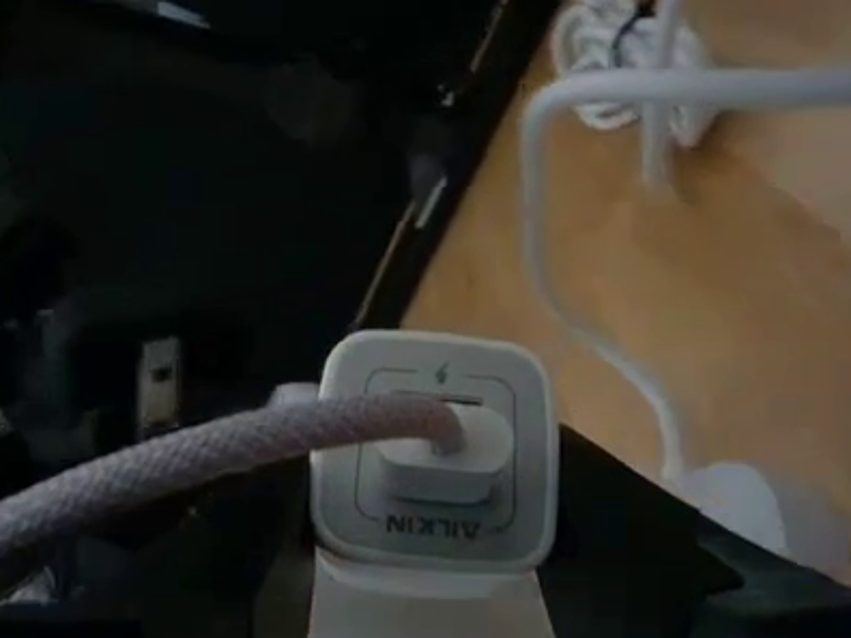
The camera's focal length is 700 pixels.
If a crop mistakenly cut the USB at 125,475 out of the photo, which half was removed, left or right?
Left.
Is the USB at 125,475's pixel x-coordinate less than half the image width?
Yes.
